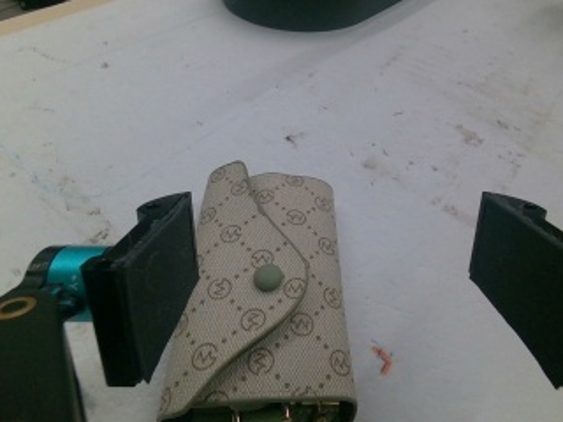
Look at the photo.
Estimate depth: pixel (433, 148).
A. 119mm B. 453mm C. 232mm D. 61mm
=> C. 232mm
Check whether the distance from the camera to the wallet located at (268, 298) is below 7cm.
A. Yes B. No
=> B. No
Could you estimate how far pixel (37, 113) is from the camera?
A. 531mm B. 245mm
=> B. 245mm
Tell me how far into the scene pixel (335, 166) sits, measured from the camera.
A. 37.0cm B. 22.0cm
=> B. 22.0cm
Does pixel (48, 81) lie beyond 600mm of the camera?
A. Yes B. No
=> B. No
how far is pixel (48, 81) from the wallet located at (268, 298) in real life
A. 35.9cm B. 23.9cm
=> B. 23.9cm
